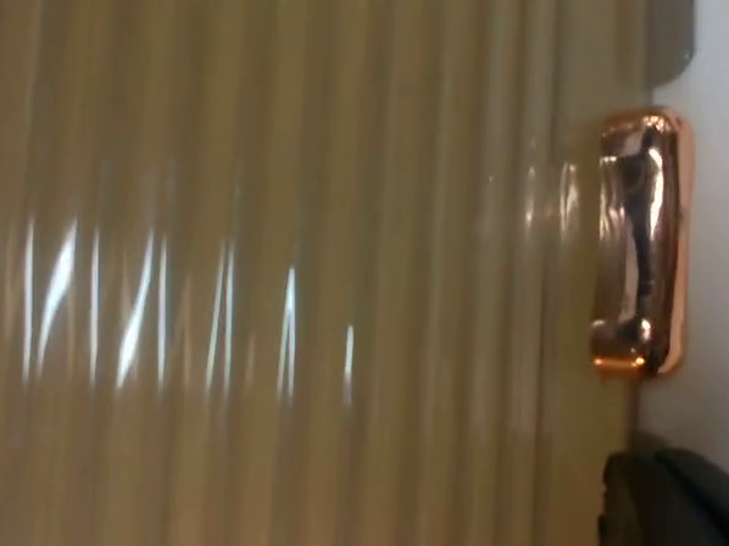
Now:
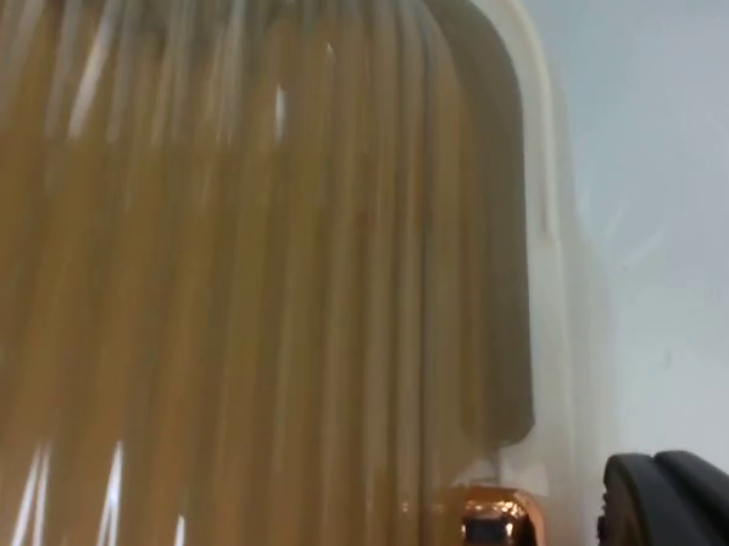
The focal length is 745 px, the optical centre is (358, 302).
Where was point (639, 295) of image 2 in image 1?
out of view
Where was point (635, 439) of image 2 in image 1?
out of view
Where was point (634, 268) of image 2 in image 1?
out of view
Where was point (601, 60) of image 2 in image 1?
out of view
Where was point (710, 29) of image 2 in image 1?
out of view
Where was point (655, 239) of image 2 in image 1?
out of view
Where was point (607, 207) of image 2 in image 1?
out of view
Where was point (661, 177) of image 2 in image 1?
out of view
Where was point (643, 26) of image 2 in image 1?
out of view
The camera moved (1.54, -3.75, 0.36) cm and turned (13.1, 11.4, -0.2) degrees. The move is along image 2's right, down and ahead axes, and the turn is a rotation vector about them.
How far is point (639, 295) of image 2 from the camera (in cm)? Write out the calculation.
Same point in image 1: out of view, so can't triangulate
Estimated depth ≈ 27.3 cm
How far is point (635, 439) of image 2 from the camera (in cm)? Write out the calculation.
Same point in image 1: out of view, so can't triangulate
Estimated depth ≈ 25.9 cm
